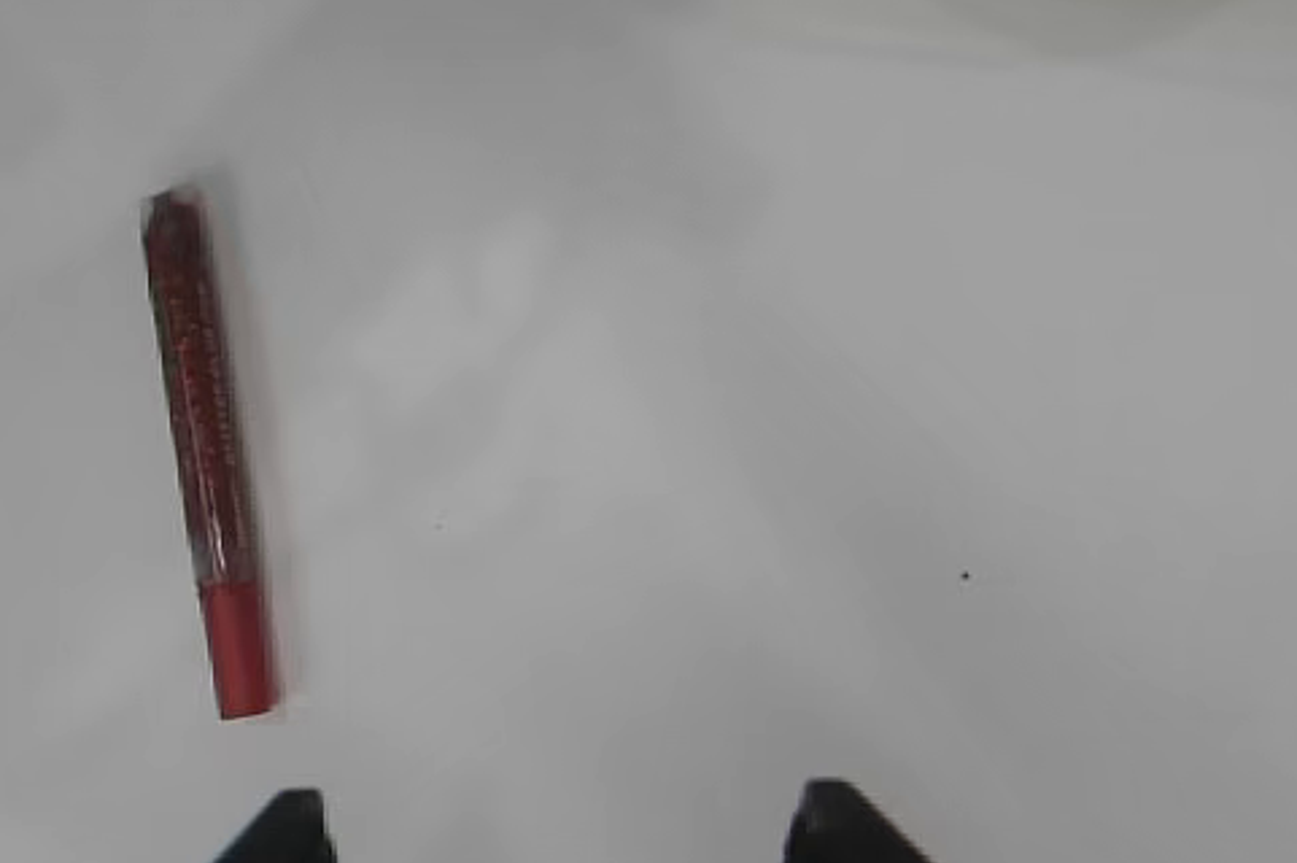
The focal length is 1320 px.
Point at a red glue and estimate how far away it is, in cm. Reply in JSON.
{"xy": [208, 484], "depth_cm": 31.8}
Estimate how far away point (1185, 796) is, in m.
0.29
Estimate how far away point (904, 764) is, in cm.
29.9
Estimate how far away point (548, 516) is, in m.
0.32
